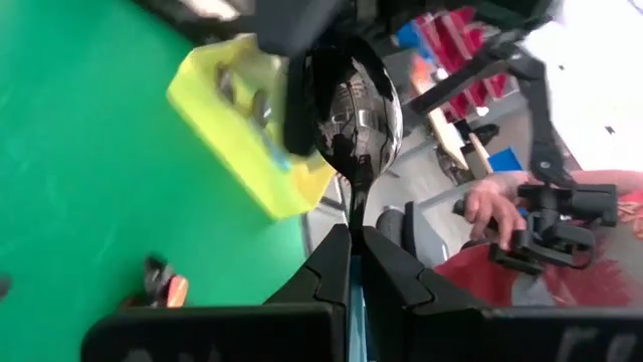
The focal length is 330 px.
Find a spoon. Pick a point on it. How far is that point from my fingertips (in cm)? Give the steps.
Where the fingertips would meet: at (355, 241), depth ≈ 11.0 cm
Spoon: at (358, 122), depth ≈ 11.1 cm
Ahead = object depth - fingertip depth = 11.1 - 11.0 = 0.1 cm
Right of the fingertips ≈ 0.1 cm
Down from the fingertips ≈ -4.0 cm
Distance = √(ahead² + right² + down²) = √(0.1² + 0.1² + (-4.0)²) = 4.0 cm
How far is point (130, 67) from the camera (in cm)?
38.3
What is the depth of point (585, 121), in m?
3.91
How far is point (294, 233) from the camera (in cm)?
49.2
